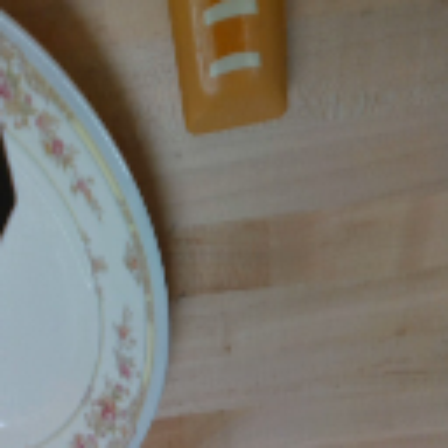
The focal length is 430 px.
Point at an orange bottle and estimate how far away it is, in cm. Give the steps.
Location: (232, 54)
Opposite edges: (180, 66), (285, 66)
Apparent size = 285 - 180 = 105 px
Physical size ≈ 4.4 cm
Distance from the camera = focal length · physical size / apparent size = 430 · 4.4 / 105 = 18.0 cm
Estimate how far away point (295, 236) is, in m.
0.232
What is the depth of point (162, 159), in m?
0.213
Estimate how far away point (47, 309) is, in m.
0.244
